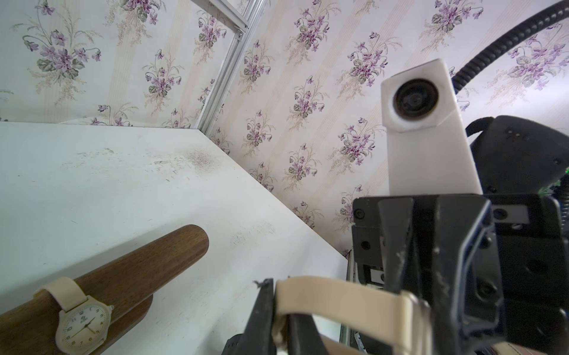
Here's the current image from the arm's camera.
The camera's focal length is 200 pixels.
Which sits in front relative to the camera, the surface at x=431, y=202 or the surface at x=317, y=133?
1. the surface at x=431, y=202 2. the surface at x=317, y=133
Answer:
1
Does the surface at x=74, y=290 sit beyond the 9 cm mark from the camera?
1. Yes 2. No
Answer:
1
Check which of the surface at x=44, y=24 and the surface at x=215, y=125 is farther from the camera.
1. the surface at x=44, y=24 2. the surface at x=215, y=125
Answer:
2
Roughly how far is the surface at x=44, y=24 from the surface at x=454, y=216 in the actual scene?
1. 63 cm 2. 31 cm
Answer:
1
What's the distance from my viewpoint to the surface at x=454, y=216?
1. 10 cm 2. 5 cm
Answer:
1
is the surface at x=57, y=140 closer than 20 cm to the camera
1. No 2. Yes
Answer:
1
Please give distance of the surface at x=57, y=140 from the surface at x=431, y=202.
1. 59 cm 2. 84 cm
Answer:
1
